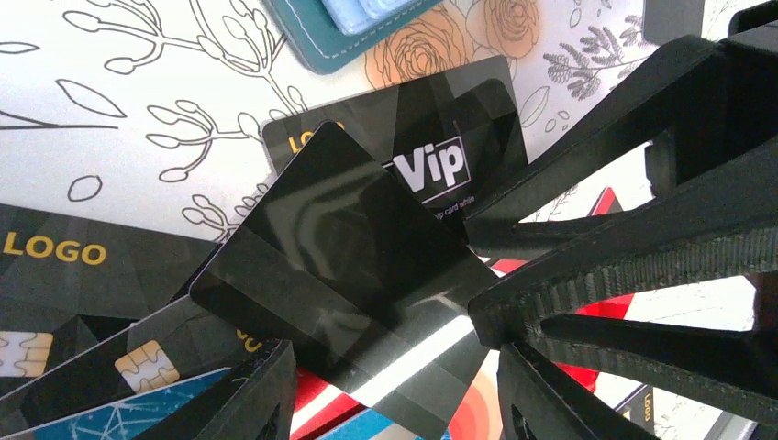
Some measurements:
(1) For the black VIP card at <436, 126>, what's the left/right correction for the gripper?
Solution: Right 0.011 meters
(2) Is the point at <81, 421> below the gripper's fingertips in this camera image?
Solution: Yes
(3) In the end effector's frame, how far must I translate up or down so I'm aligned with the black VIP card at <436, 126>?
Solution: Up 0.046 meters
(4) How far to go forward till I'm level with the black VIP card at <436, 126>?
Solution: 0.048 meters
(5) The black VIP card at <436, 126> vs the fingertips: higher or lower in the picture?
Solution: Higher
